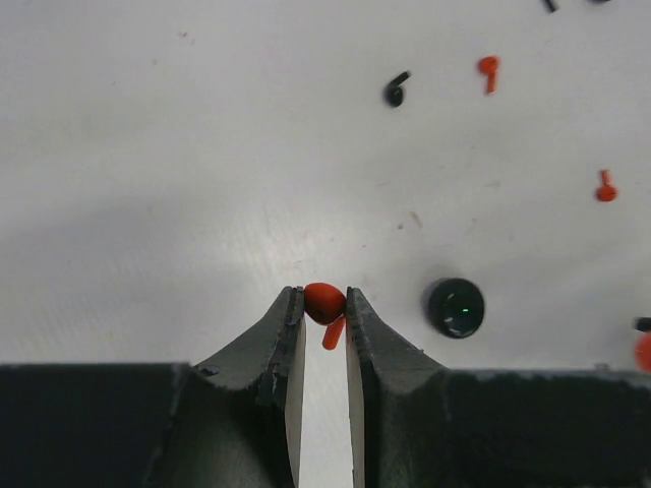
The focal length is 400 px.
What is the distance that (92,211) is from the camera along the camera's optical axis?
24.8 cm

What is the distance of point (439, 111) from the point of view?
1.095 ft

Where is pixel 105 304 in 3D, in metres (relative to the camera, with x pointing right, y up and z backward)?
(-0.139, -0.036, -0.250)

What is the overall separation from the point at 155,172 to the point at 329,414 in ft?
0.692

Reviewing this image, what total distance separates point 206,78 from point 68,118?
0.297ft

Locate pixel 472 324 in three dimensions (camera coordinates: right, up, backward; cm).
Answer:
(11.6, -6.1, -31.5)

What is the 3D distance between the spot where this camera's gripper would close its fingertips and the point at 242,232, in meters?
0.145

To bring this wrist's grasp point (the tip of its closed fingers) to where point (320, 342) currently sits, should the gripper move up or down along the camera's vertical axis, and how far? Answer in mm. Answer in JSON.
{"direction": "down", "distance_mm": 51}

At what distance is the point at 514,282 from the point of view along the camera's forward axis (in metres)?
0.354

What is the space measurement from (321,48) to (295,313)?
0.253 m

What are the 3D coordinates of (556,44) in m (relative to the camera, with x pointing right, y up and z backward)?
(0.222, 0.196, -0.379)

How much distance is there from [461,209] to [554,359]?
0.170 metres

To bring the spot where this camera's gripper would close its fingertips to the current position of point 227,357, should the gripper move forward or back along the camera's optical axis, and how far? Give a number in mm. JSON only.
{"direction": "back", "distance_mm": 67}

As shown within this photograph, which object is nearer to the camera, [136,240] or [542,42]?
[136,240]

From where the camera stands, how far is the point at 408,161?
32.3 centimetres

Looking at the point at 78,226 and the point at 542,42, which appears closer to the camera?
the point at 78,226

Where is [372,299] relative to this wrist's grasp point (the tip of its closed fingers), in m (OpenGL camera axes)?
(0.036, -0.022, -0.160)

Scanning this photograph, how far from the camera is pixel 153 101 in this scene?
0.858ft

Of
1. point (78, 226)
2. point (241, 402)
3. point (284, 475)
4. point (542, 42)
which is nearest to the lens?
point (241, 402)

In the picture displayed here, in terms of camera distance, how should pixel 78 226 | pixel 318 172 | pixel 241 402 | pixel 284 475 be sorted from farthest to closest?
pixel 318 172, pixel 78 226, pixel 284 475, pixel 241 402

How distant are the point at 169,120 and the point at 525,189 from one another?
0.304 meters

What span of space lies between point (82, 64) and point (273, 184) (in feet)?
0.460

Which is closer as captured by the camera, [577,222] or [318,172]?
[318,172]

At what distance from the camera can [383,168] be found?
315 millimetres

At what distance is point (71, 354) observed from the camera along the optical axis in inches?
9.57

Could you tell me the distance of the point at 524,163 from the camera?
0.362m

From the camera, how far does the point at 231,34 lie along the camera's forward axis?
0.279m
